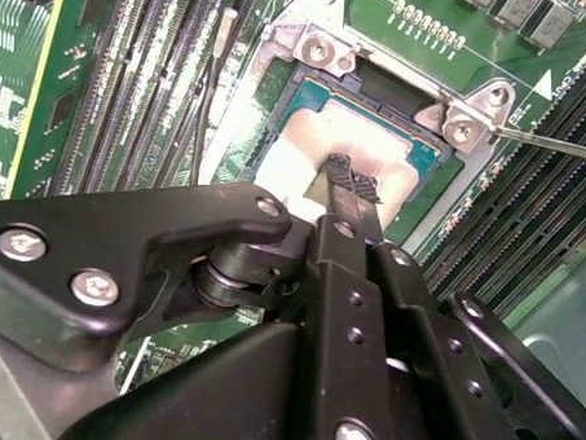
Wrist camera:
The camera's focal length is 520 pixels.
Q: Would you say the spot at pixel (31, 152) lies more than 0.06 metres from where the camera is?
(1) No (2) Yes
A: (2)
